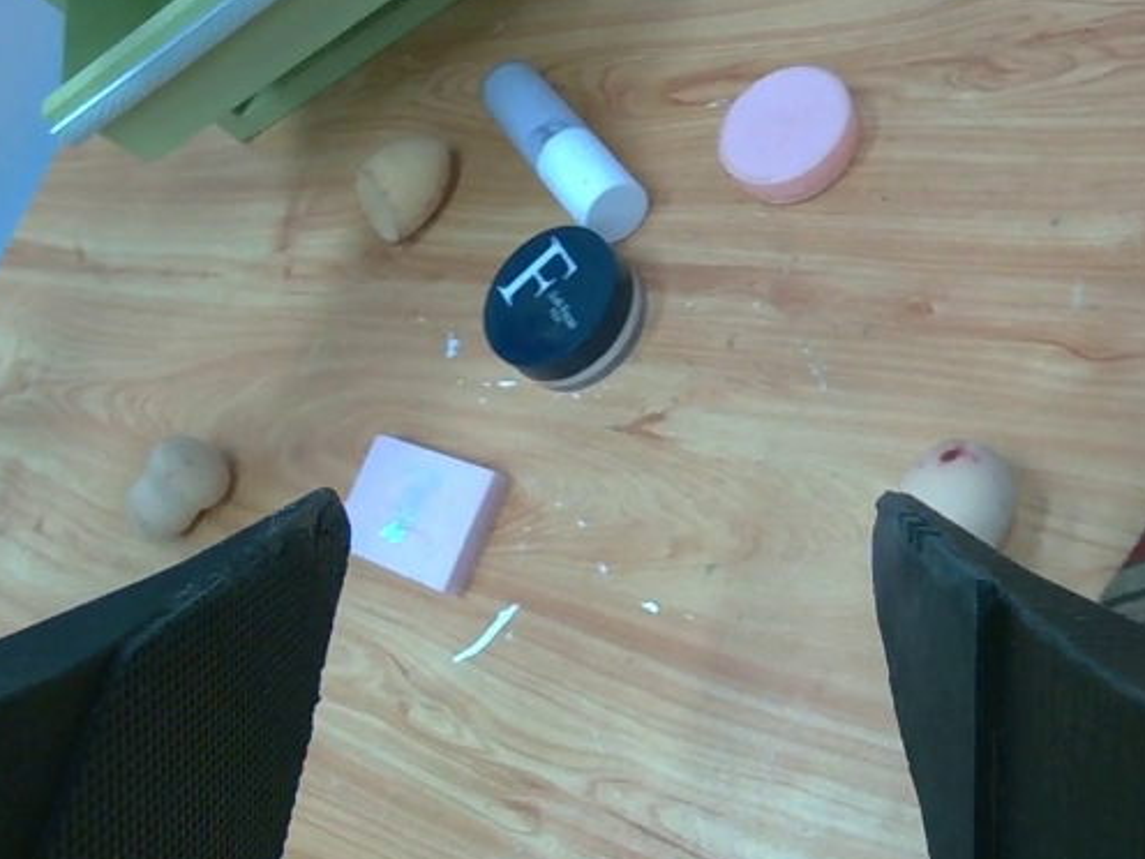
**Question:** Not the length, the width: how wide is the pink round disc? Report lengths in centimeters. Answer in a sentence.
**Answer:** My estimate is 5 cm.

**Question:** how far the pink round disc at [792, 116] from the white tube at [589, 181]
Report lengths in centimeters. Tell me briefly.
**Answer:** Roughly 9 cm.

